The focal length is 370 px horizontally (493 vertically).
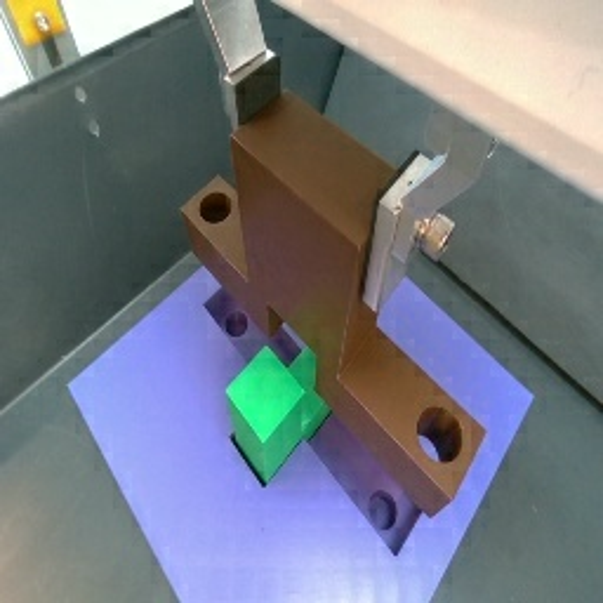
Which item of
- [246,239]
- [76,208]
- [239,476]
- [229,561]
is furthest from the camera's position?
[76,208]

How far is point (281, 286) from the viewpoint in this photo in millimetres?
161

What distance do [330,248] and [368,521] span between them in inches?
5.92

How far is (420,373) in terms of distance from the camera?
168 mm

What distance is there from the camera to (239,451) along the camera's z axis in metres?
0.246

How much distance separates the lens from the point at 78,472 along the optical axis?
0.892 ft

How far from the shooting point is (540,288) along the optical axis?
0.324 meters

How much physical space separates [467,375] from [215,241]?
0.188m

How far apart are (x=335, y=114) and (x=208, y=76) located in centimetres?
15.8

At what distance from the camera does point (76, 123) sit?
0.266 meters

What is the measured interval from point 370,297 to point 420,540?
5.67 inches

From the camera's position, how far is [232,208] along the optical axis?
21.3 centimetres

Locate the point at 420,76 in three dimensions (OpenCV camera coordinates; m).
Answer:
(0.025, -0.033, 0.072)

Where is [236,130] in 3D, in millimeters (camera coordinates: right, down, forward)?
(-21, -47, 134)

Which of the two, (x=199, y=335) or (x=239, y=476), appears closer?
(x=239, y=476)

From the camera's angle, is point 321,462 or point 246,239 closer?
point 246,239

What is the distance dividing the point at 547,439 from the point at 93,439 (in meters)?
0.365

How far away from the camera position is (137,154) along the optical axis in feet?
0.999

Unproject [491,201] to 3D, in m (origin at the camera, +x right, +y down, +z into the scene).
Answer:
(0.183, -0.070, 0.341)

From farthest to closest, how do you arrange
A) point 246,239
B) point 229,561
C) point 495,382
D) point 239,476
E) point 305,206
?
1. point 495,382
2. point 239,476
3. point 229,561
4. point 246,239
5. point 305,206

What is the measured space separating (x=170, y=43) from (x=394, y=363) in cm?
25.7

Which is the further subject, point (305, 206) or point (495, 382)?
point (495, 382)

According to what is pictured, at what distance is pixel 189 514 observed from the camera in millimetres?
214
